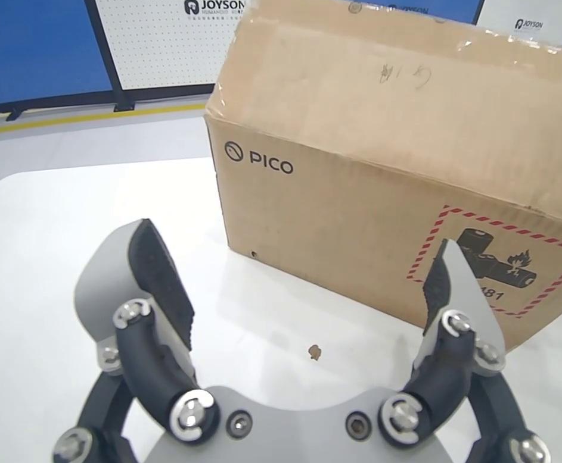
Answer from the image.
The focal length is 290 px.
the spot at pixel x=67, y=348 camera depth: 0.265 metres
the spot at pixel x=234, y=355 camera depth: 0.259 metres
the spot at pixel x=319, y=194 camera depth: 0.221 metres
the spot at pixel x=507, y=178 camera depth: 0.162 metres
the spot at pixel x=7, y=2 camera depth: 1.450 metres
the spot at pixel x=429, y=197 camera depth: 0.181 metres
